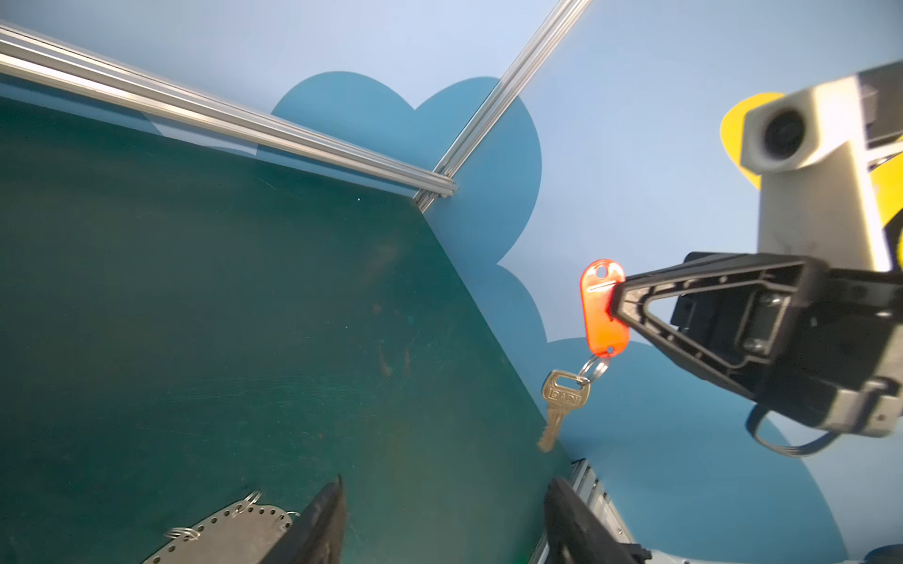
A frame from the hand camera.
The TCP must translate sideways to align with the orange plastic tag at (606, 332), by 8.6 cm right.
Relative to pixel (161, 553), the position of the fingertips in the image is higher.
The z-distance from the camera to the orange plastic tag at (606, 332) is 16.4 cm.
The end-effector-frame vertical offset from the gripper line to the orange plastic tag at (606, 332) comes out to 0.5 cm up.
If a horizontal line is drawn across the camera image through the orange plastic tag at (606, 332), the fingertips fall below it.
